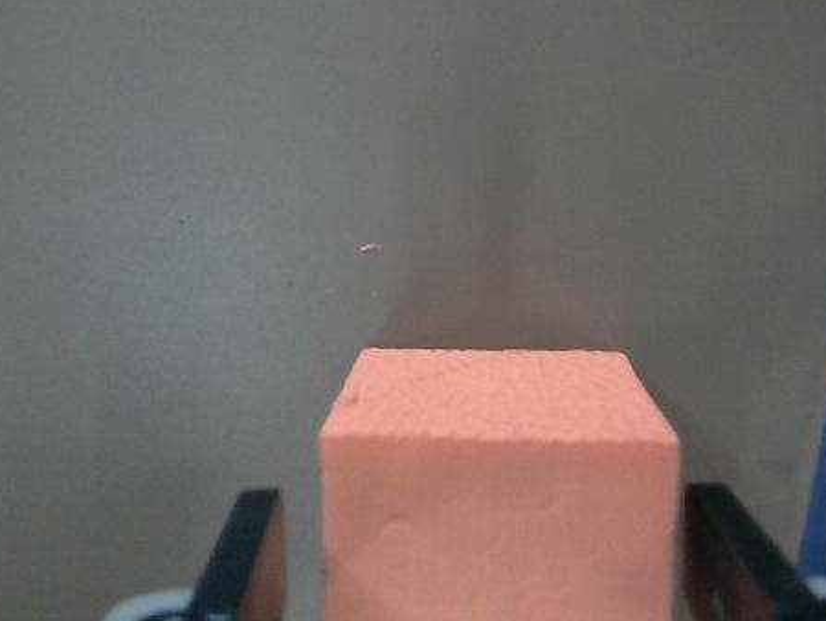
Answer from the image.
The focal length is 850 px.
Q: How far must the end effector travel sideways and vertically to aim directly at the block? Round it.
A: Right by 0 cm / up by 2 cm.
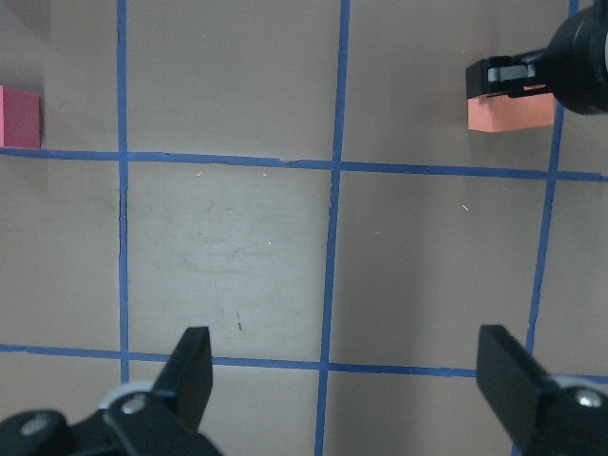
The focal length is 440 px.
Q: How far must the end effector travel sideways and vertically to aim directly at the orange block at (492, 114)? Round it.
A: Right by 16 cm / up by 9 cm.
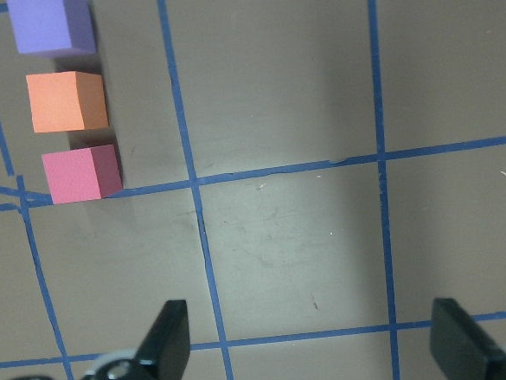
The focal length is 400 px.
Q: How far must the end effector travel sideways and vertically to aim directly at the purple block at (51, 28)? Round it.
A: Left by 26 cm / up by 17 cm.
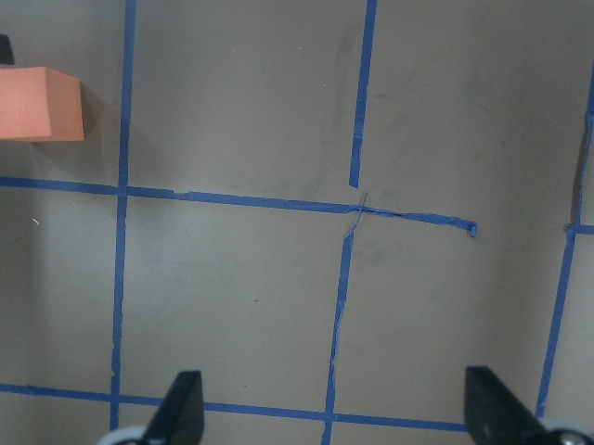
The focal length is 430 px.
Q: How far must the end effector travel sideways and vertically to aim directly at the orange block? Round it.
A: Left by 25 cm / up by 15 cm.
